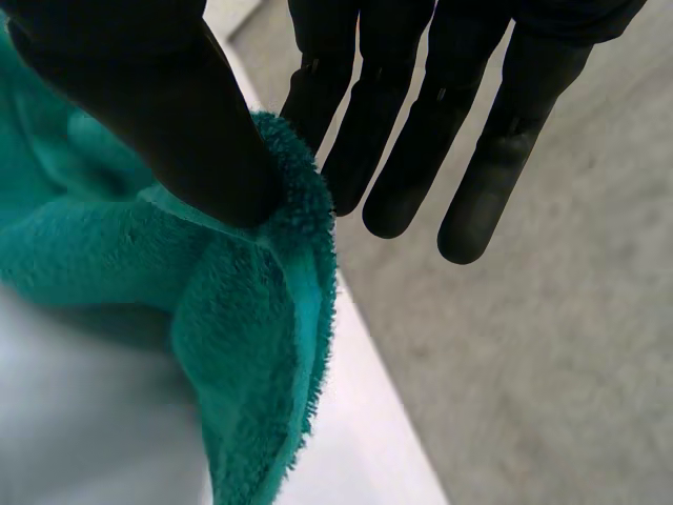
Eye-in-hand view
**Question:** Checking: how far is the point at [141, 455] from my camera right now? Give it in cm. Round it. Spell it out.
**Answer:** thirty-one centimetres

**Question:** distance from camera to the point at [273, 75]? Give it in cm. Round it. Spell it out.
**Answer:** eighty-six centimetres

**Question:** Work out how far the point at [579, 164] is from the camera's viewpoint. Give it in cm. Round it. Spell it out.
**Answer:** fifty-seven centimetres

**Question:** What's the z-distance of the point at [655, 388] from the camera? Give it in cm. Round it. Spell it out.
**Answer:** fifty-two centimetres

**Question:** Given the point at [440, 214] and the point at [38, 457], return the one closer to the camera.
**Answer:** the point at [38, 457]

